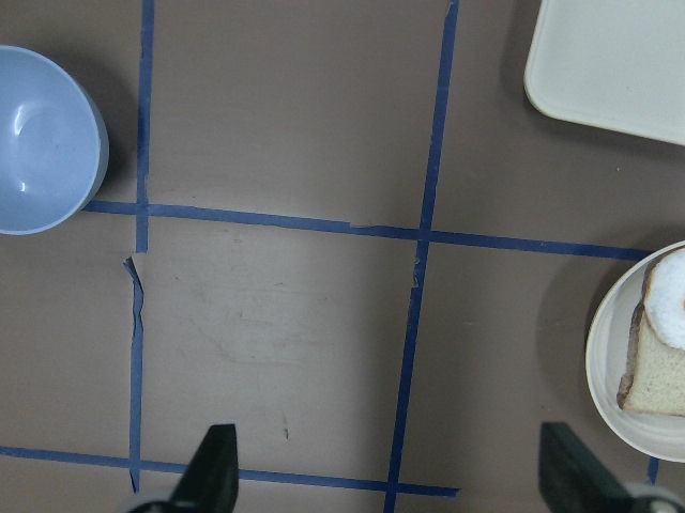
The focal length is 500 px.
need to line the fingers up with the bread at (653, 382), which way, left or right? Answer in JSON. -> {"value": "right"}
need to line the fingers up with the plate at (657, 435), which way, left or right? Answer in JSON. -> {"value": "right"}
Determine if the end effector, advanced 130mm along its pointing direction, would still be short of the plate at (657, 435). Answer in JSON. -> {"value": true}
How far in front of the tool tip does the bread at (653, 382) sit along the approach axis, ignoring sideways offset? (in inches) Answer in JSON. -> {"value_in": 10.2}
